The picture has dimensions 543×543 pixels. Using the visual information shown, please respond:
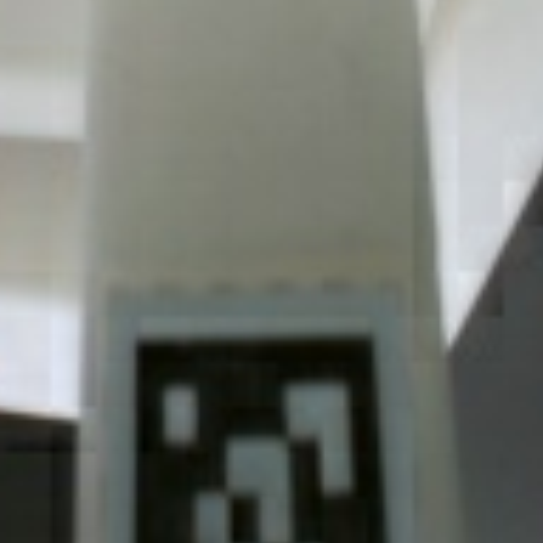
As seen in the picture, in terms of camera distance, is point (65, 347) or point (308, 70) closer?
point (308, 70)

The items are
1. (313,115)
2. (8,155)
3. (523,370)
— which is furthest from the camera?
(523,370)

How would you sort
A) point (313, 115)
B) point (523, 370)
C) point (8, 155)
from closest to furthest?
point (313, 115), point (8, 155), point (523, 370)

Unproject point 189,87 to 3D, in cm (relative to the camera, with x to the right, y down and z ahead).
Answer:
(-0.7, -0.8, 7.3)

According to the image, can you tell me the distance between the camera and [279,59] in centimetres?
7.4

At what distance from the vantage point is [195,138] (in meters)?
0.072

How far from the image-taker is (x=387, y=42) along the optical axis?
0.246ft

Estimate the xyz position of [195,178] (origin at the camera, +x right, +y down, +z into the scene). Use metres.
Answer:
(-0.006, -0.004, 0.071)

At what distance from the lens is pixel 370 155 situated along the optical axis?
7.3 cm

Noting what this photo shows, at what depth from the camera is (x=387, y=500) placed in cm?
6.8

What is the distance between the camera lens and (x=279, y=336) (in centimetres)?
7.0

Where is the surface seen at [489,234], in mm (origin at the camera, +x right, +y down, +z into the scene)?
(34, -3, 145)

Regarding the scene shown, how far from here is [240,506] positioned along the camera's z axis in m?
0.067

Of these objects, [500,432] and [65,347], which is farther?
[500,432]

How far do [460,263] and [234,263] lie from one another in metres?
0.084

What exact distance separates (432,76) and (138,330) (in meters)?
0.070

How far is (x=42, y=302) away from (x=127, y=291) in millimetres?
78

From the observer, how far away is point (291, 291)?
7.0cm

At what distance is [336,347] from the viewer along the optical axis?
0.229 ft

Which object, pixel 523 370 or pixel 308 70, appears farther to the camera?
pixel 523 370

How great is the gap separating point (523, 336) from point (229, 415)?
6.11 inches
